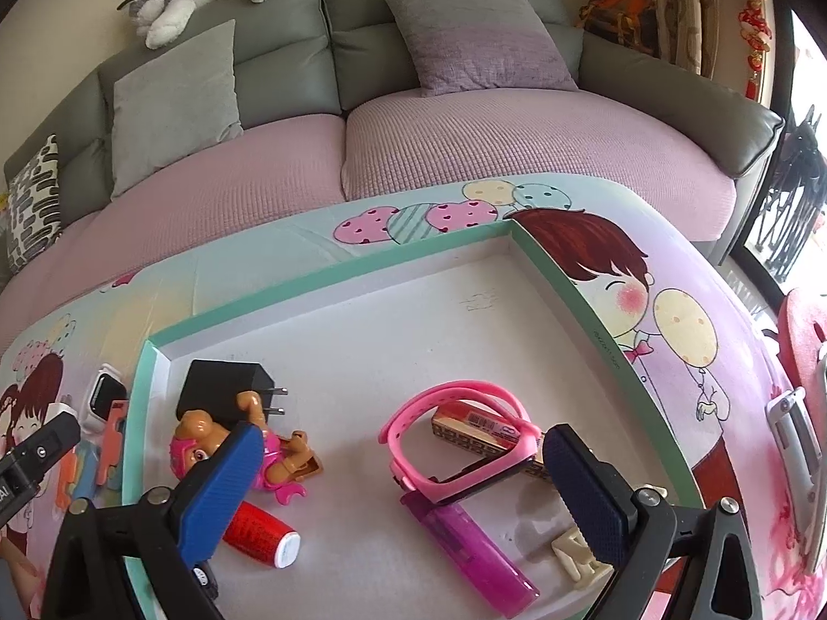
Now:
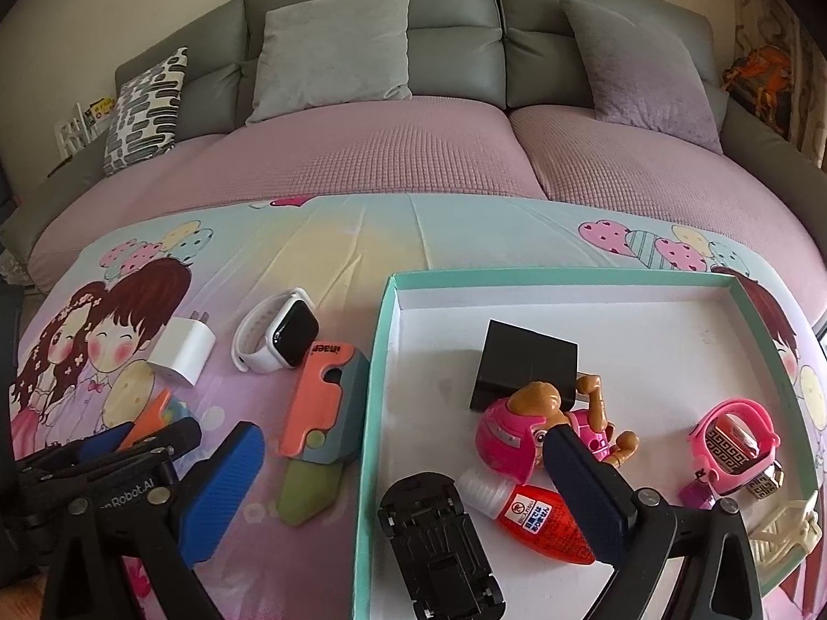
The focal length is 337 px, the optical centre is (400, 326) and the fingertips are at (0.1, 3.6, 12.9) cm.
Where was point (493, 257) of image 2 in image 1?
[241, 289]
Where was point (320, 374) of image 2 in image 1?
[114, 426]
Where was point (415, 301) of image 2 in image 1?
[175, 351]
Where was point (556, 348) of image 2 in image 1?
[238, 371]
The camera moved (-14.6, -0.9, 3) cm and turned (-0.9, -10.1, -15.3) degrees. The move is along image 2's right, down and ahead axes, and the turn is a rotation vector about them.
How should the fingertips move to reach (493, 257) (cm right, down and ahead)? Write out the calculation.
Match in image 1: (241, 289)
Lens distortion: too large to triangulate
Estimated depth ≈ 25.0 cm
Right of the camera ≈ 7.2 cm
Down from the camera ≈ -5.4 cm
From the fingertips = (right, down, depth) − fingertips = (7.2, -5.4, 25.0) − (0.1, 3.6, 12.9) = (7.1, -9.0, 12.1) cm
Would closing now pinch that exact spot? no
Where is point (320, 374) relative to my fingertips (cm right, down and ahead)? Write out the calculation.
Match in image 1: (114, 426)
Lens distortion: too large to triangulate
Estimated depth ≈ 18.1 cm
Right of the camera = (x − centre x) × depth / focal length = (320 − 400) × 18.1 / 337 = -4.3 cm
Down from the camera = (y − centre y) × depth / focal length = (374 − 326) × 18.1 / 337 = 2.6 cm
From the fingertips = (right, down, depth) − fingertips = (-4.3, 2.6, 18.1) − (0.1, 3.6, 12.9) = (-4.4, -1.0, 5.2) cm
Would closing now pinch that exact spot? no
